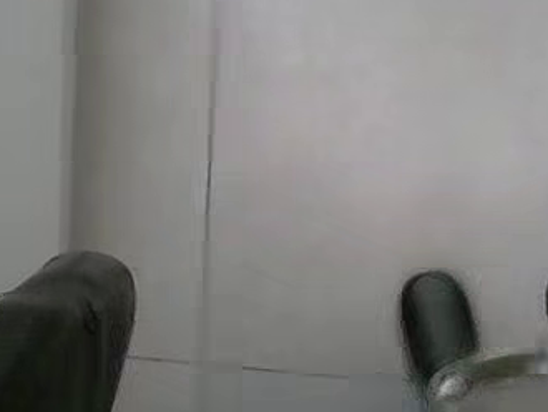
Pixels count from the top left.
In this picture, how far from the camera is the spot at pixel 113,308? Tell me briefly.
Its depth is about 9.2cm.
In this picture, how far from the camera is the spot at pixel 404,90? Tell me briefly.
Its depth is about 61.5cm.
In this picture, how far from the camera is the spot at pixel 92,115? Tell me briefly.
Its depth is about 64.5cm.
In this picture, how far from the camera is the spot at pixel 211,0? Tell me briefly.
Its depth is about 63.1cm.
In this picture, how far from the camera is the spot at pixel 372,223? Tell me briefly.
Its depth is about 62.7cm.
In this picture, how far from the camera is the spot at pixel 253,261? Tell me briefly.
Its depth is about 64.2cm.
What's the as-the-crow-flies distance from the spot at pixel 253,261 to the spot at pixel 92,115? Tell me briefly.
They're about 20.5cm apart.
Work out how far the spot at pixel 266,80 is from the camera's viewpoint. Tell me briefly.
Roughly 63.0cm.
